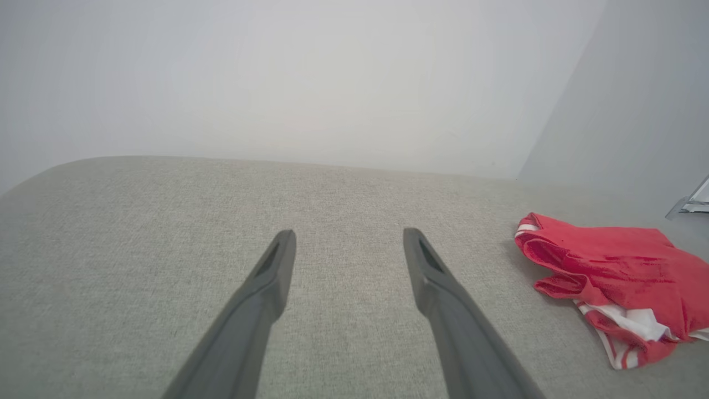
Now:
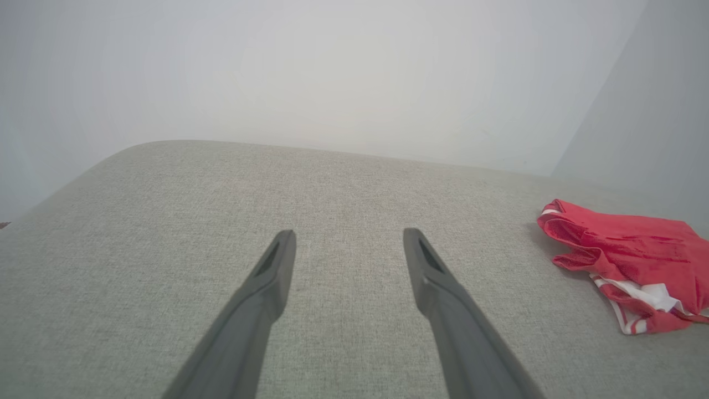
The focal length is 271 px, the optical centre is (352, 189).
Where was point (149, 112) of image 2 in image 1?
[79, 122]
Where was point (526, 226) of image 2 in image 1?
[503, 245]
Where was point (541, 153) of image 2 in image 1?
[508, 154]
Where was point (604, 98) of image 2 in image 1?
[566, 99]
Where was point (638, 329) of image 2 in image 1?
[629, 364]
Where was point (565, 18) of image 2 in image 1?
[529, 18]
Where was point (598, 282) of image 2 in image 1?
[583, 309]
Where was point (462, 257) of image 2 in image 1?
hidden
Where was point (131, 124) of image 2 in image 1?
[59, 137]
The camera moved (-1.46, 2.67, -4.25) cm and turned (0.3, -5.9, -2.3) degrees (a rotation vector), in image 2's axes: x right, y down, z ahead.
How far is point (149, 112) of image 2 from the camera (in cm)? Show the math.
Same point in image 1: (79, 122)
Lens distortion: too large to triangulate
Estimated depth ≈ 61.9 cm
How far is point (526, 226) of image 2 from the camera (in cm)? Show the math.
Same point in image 1: (503, 245)
Lens distortion: small
Corrected for the turn = (503, 245) rotated by (-0.3, 5.9, 2.3) degrees = (540, 257)
Shift in y = 257 - 226 = 31 px
Pixels from centre = 257 - 189 = 68 px
Depth = (focal length × move down - pixels from centre × move ahead) / shift = (271 × 2.67 - 68 × (-4.25)) / 31 = (723.57 - (-289)) / 31 = 1012.57 / 31 = 32.7 cm
